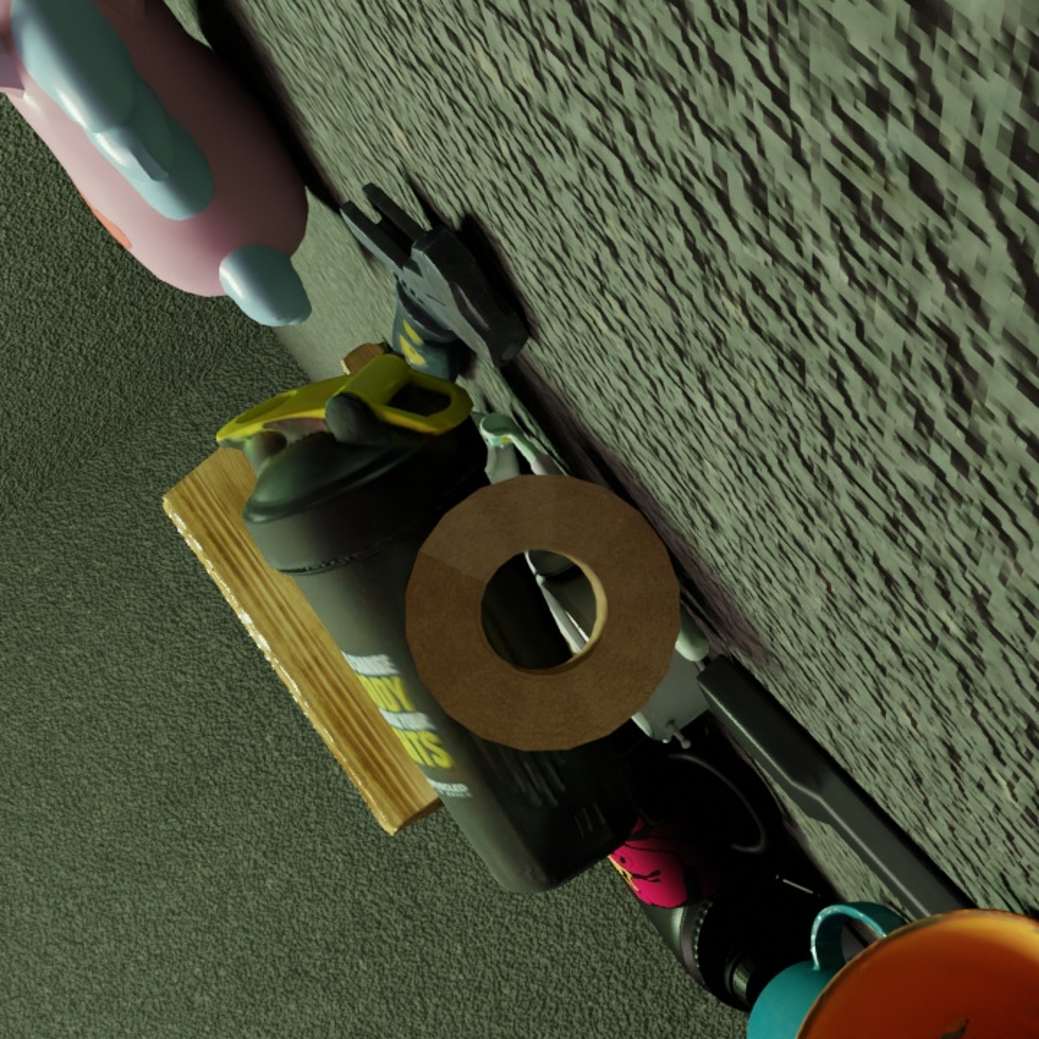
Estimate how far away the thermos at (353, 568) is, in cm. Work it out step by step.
Opposite edges: (321, 380), (536, 892)
Actual span across the line of sight ≈ 22.2 cm
Apparent span = √((536 - 321)² + (892 - 380)²) = 555 px
Focal length ≈ 1320 px
Distance = focal length · actual span / apparent span = 1320 · 22.2 / 555 = 52.8 cm
